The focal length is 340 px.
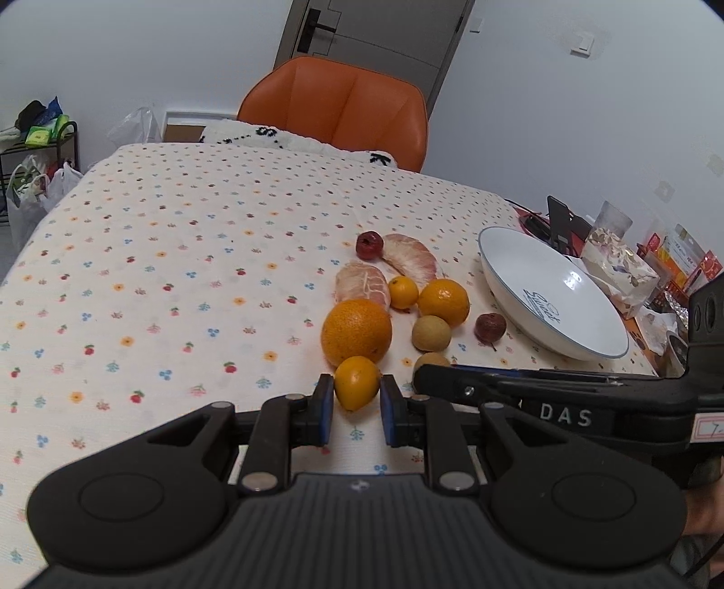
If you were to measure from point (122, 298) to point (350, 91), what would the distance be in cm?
79.3

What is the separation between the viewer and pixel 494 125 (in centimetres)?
123.6

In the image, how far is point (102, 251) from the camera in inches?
8.11

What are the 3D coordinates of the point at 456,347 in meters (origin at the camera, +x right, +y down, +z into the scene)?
(0.074, 0.034, 0.246)

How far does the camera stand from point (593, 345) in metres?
0.295

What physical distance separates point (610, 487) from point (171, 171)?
0.440 metres

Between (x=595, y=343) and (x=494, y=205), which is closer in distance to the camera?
(x=595, y=343)

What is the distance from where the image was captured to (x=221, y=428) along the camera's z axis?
0.081 m

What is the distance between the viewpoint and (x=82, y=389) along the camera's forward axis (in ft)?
0.425

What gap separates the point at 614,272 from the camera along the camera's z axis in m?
0.420

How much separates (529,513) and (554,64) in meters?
1.456

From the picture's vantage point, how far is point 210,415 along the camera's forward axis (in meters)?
0.088

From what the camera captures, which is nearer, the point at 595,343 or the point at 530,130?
the point at 595,343

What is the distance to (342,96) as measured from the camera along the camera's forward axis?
74.9 cm

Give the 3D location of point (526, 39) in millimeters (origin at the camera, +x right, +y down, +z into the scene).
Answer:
(716, -1117, 964)

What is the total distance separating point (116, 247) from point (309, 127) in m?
0.695

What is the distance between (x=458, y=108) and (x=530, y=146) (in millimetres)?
552

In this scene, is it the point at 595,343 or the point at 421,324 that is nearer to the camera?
the point at 421,324

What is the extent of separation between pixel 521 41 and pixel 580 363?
4.805 ft

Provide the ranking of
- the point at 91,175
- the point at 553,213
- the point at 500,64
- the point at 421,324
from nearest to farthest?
the point at 421,324 < the point at 91,175 < the point at 553,213 < the point at 500,64

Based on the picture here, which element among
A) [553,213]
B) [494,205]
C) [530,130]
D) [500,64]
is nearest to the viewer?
[553,213]

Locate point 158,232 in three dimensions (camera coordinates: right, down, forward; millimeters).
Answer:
(-170, -59, 244)

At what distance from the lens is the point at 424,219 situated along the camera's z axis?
40.8 cm
